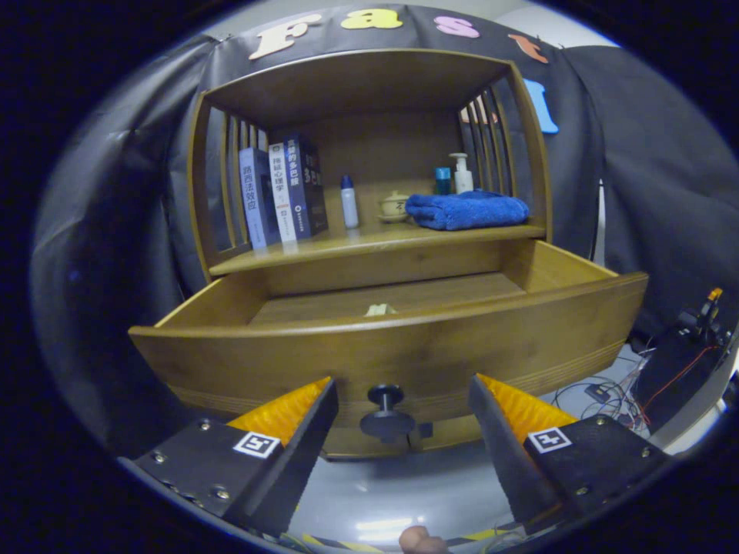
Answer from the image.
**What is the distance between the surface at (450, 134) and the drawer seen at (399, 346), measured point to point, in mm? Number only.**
686

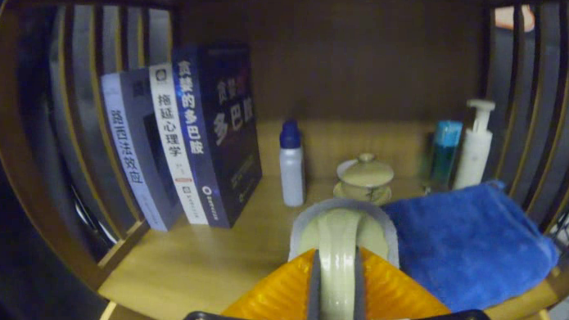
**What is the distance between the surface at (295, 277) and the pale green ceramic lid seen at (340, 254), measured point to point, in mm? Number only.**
30

